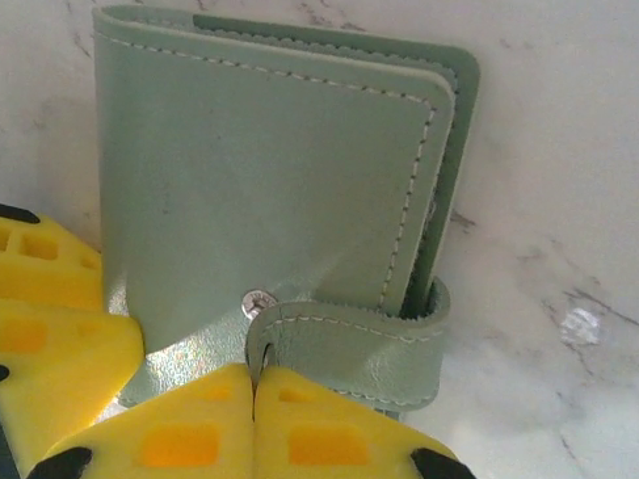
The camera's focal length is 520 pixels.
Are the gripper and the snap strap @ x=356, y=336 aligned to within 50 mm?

Yes.

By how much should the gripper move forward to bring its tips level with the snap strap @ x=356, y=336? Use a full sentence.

Depth-wise, along the approach, the snap strap @ x=356, y=336 lies in front of the fingers by 6 mm.

